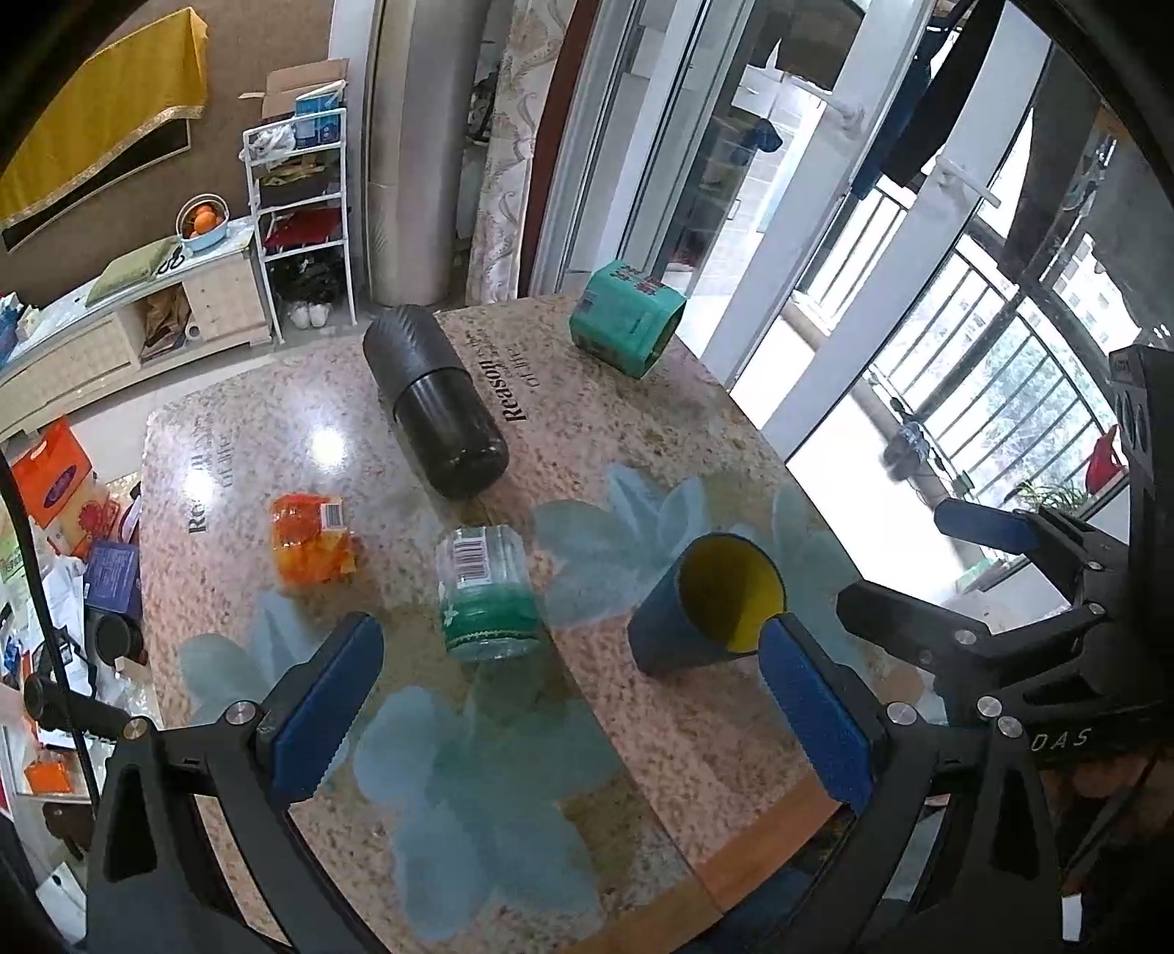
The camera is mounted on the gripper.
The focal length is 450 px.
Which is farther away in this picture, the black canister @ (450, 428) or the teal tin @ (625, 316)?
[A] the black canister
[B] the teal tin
[B] the teal tin
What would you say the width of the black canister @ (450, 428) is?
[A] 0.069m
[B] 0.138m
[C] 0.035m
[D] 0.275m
[A] 0.069m
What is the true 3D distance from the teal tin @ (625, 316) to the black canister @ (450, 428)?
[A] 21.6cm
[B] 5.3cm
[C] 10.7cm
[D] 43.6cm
[A] 21.6cm
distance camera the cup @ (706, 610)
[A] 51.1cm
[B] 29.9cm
[B] 29.9cm
